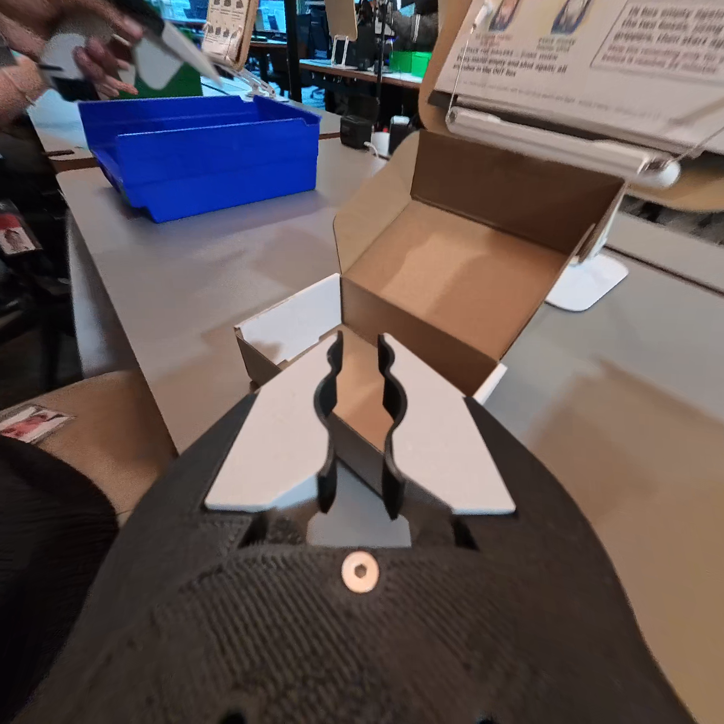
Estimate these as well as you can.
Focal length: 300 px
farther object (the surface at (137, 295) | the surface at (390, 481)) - the surface at (137, 295)
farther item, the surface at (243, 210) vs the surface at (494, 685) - the surface at (243, 210)
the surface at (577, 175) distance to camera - 7.6 inches
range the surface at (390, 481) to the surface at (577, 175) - 9.0 inches
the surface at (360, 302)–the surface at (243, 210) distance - 13.0 inches
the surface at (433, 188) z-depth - 10.2 inches
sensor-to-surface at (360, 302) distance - 10.1 inches
